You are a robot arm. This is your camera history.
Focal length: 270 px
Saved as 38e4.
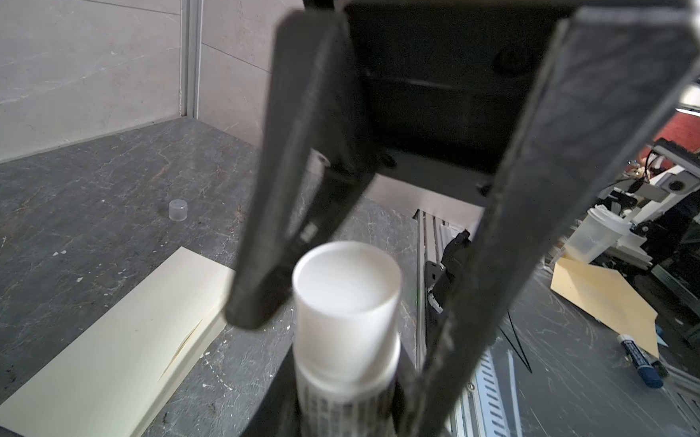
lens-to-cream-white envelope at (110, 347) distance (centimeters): 29
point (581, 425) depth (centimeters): 42
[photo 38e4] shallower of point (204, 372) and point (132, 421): point (132, 421)
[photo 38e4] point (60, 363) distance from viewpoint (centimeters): 26
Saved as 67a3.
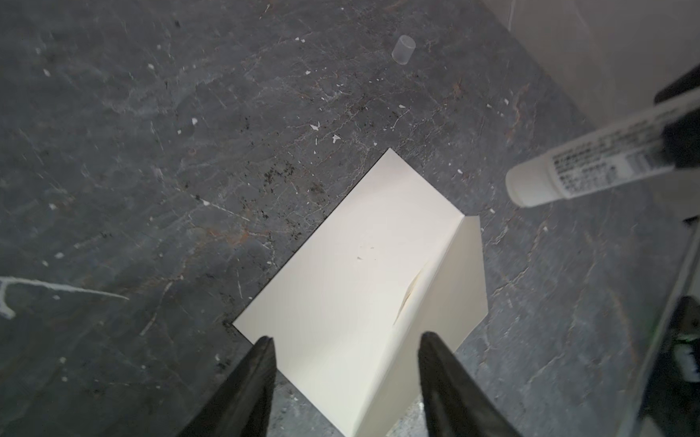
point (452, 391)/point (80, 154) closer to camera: point (452, 391)
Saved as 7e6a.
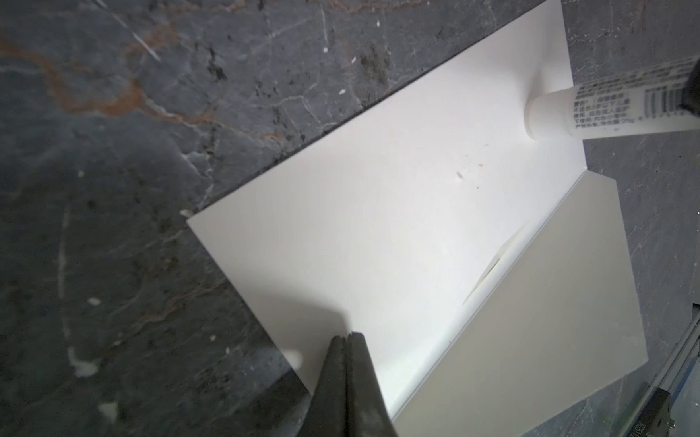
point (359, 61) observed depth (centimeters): 9
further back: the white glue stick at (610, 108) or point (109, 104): white glue stick at (610, 108)
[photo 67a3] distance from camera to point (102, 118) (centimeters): 21
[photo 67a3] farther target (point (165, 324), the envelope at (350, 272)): envelope at (350, 272)
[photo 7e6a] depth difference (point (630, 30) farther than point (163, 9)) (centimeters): 15
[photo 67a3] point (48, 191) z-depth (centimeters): 18
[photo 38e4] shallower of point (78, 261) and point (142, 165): point (78, 261)
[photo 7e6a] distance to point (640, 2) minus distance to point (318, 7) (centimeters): 13
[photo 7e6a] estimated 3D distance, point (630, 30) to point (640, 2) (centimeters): 3
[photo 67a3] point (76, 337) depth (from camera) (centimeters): 16
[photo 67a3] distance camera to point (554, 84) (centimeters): 50
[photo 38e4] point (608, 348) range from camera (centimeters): 58
